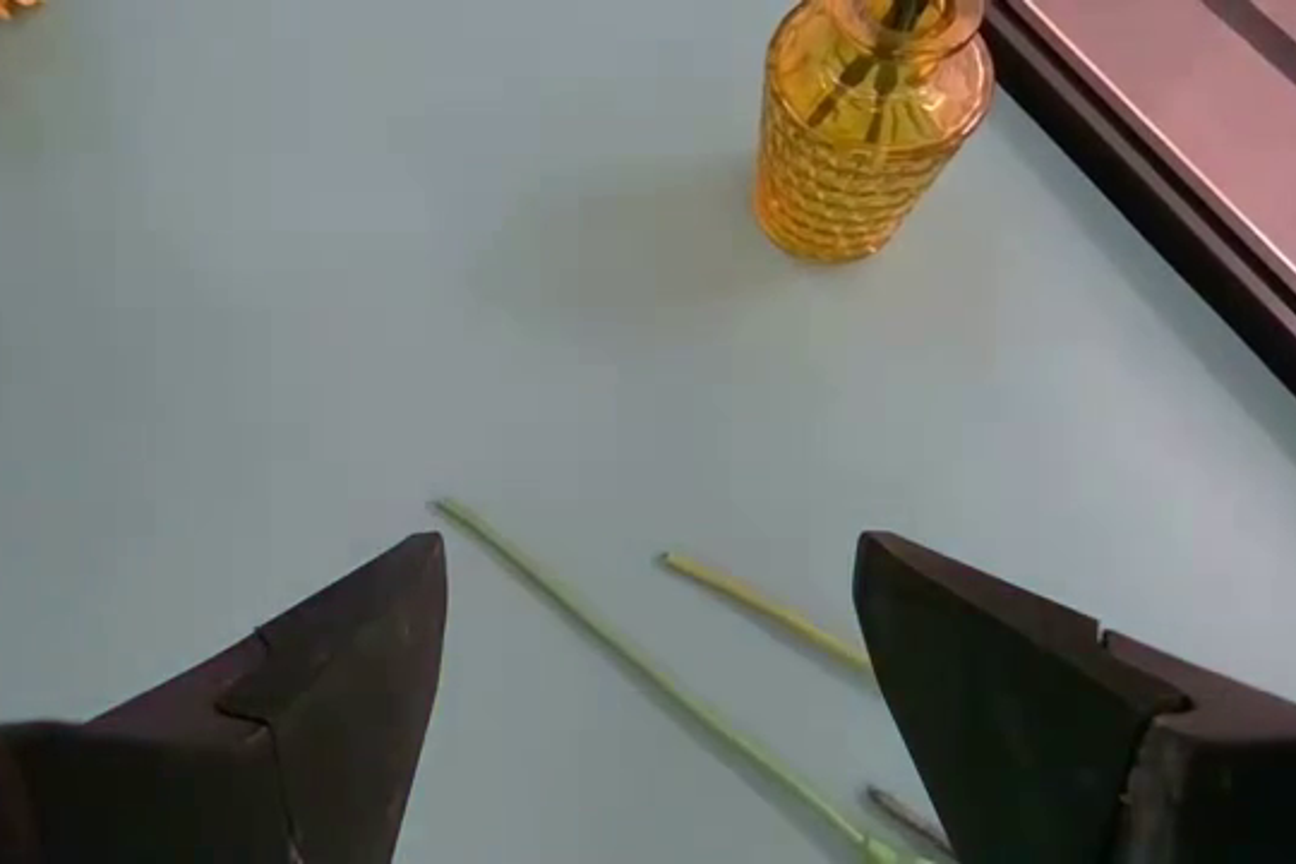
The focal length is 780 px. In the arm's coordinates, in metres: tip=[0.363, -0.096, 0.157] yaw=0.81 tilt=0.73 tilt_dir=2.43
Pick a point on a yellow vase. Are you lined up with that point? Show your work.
Yellow vase: pixel (867, 130)
Where the gripper would land if lowered vertically: (647, 663)
Gap right in the image: about 0.072 m
Gap up in the image: about 0.152 m
Image right, in the arm's axes = (cos(yaw), sin(yaw)) = (cos(0.81), sin(0.81)) = (0.689, 0.724)
Image up, in the arm's axes = (-sin(yaw), cos(yaw)) = (-0.724, 0.689)
Move = gap right * image right + gap up * image up = 0.072 * (0.689, 0.724) + 0.152 * (-0.724, 0.689) = (-0.060, 0.157) m
New position = tip + move = (0.363, -0.096) + (-0.060, 0.157) = (0.303, 0.061) m
Distance to move = sqrt((-0.060)^2 + 0.157^2) = 0.168 m
Lined up (within 0.02 m)? 0.168 >= 0.02, so no
